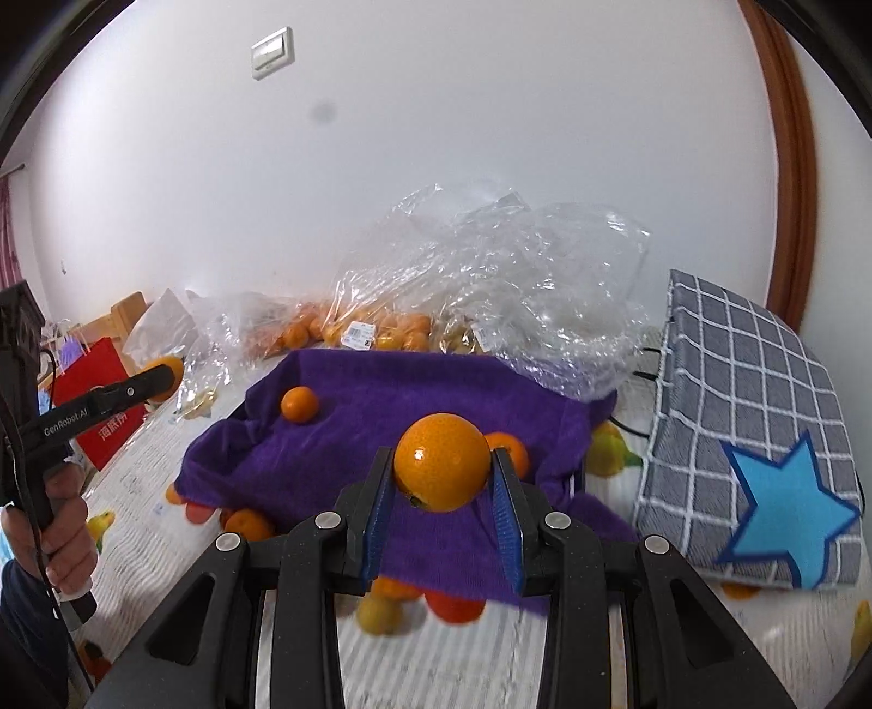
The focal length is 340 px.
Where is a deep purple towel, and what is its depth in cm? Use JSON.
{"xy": [273, 466], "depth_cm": 27.6}
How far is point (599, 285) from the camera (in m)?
0.268
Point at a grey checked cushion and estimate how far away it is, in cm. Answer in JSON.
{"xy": [719, 382], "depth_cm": 23.0}
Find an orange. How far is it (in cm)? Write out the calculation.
Position in the image: (443, 456)
Endpoints: (406, 495), (477, 429)
Size in pixels = √((477 - 406)² + (495 - 429)²) = 97 px
True size ≈ 3.2 cm
Depth = focal length × true size / size in pixels = 340 × 3.2 / 97 = 11.2 cm
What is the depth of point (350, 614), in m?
0.166
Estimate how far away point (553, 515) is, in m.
0.080
